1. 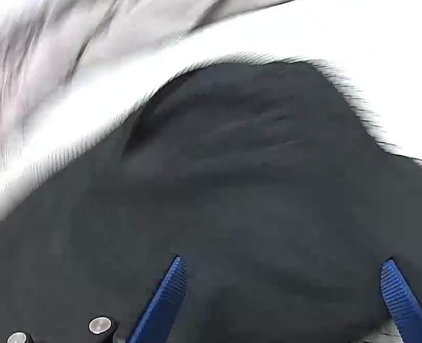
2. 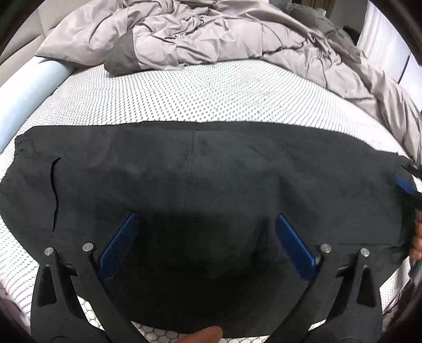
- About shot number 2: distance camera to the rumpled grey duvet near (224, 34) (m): 0.364
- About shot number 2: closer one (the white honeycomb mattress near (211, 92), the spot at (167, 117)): spot at (167, 117)
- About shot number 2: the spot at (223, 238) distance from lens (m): 0.137
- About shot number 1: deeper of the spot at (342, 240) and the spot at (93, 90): spot at (93, 90)
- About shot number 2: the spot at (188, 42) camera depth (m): 0.350
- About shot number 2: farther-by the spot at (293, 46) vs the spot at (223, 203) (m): 0.239
